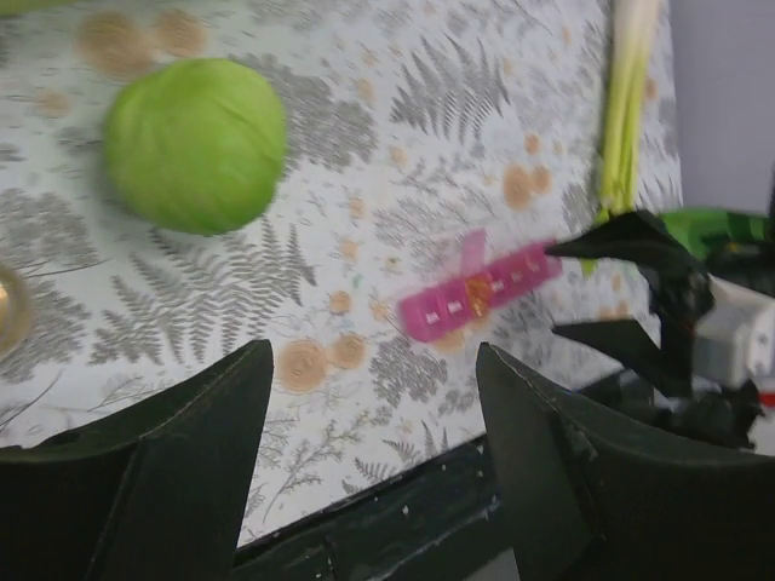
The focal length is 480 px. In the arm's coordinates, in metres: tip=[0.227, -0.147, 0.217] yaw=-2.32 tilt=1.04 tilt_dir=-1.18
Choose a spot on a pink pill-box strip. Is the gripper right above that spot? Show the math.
Pink pill-box strip: at (440, 309)
Going straight down, the gripper lands at: (199, 326)
Gap right in the picture ≈ 0.189 m
Gap up in the picture ≈ 0.013 m
Picture right, in the arm's axes = (cos(yaw), sin(yaw)) = (cos(-2.32), sin(-2.32)) = (-0.681, -0.732)
Picture up, in the arm's axes = (-sin(yaw), cos(yaw)) = (0.732, -0.681)
Move = gap right × picture right + gap up × picture up = 0.189 × (-0.681, -0.732) + 0.013 × (0.732, -0.681) = (-0.119, -0.147) m
Target = tip + move = (0.227, -0.147) + (-0.119, -0.147) = (0.108, -0.294) m
Length of the move = √((-0.119)² + (-0.147)²) = 0.189 m
Lined up (within 0.02 m)? 0.189 ≥ 0.02, so no
